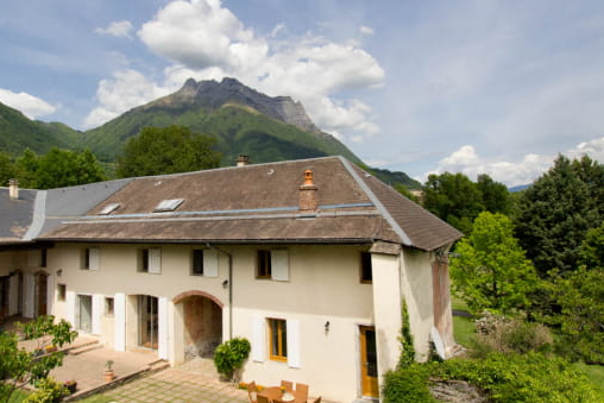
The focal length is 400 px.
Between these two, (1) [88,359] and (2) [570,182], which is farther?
(2) [570,182]

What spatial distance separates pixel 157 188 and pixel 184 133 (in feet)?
92.0

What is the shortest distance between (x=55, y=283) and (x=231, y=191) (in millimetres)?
9931

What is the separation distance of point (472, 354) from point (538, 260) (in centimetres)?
1521

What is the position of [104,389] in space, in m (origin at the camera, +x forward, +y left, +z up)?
(12.69, 6.53, -6.16)

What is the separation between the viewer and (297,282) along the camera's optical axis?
41.5 ft

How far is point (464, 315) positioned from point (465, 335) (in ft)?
26.0

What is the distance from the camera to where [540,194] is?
89.8 ft

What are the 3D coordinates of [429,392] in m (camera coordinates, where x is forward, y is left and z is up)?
(10.07, -3.00, -4.59)

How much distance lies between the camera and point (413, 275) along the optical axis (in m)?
12.4

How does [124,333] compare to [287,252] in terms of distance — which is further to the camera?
[124,333]

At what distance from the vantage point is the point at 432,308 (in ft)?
48.0

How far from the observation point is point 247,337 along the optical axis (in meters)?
13.4

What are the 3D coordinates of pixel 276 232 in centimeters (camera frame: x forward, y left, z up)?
(1257, 87, -97)

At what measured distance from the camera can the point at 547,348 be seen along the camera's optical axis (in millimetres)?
12923

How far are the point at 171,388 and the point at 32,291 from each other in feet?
36.6

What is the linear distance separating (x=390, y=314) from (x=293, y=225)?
12.9ft

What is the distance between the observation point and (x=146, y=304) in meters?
16.6

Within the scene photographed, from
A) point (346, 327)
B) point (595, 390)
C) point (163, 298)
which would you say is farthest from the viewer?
point (163, 298)

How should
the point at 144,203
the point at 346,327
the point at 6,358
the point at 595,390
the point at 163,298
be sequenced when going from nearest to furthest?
the point at 6,358 → the point at 595,390 → the point at 346,327 → the point at 163,298 → the point at 144,203

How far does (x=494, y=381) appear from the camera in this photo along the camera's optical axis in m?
9.51

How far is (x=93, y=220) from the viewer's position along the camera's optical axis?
18.2m
